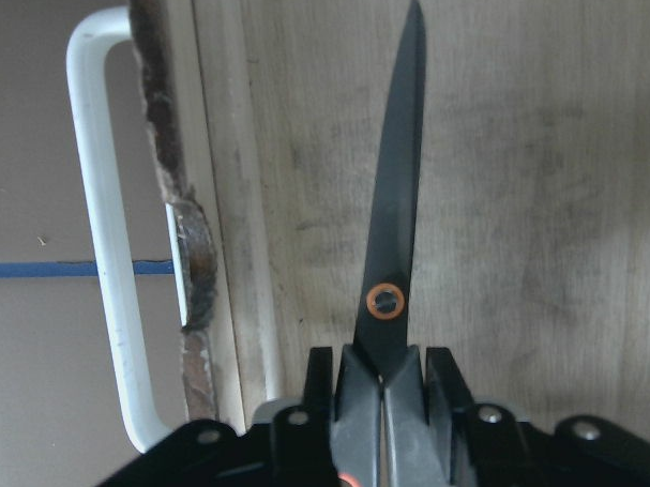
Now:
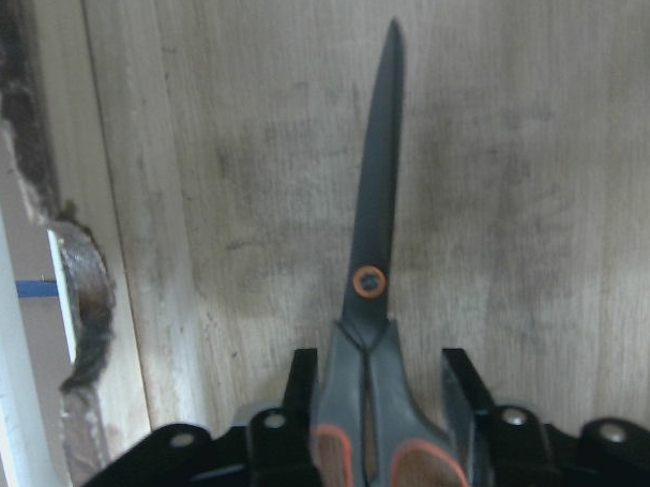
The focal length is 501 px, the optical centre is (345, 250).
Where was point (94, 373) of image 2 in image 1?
[205, 321]
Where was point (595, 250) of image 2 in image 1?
[622, 234]
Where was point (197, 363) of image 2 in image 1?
[272, 325]
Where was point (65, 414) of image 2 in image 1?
[185, 351]
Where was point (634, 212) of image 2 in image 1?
out of view
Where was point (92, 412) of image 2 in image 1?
[206, 350]
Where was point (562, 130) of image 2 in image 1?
[593, 126]
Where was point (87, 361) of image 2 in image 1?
[198, 312]
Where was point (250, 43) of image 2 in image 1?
[320, 54]
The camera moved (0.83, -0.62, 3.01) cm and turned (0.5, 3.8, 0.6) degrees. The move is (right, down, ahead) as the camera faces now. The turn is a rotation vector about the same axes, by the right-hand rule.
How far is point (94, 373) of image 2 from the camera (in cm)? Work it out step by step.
In image 1: (205, 321)
Lens distortion: small
With the camera's turn undone = (205, 321) rotated by (-0.5, -3.8, -0.6) degrees = (169, 329)
Disparity in x = 169 - 94 = 75 px
Pixels from centre = 169 - 345 = -176 px
Depth = (focal length × move right - pixels from centre × move ahead) / disparity = (501 × 0.83 - (-176) × 3.01) / 75 = (415.83 - (-529.76)) / 75 = 945.59 / 75 = 12.6 cm
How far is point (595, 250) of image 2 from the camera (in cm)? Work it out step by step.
In image 1: (622, 234)
Lens distortion: small
With the camera's turn undone = (622, 234) rotated by (-0.5, -3.8, -0.6) degrees = (580, 236)
Disparity in x = 580 - 595 = -15 px
Pixels from centre = 580 - 345 = 235 px
Depth = (focal length × move right - pixels from centre × move ahead) / disparity = (501 × 0.83 - 235 × 3.01) / (-15) = (415.83 - 707.35) / (-15) = -291.52 / (-15) = 19.4 cm
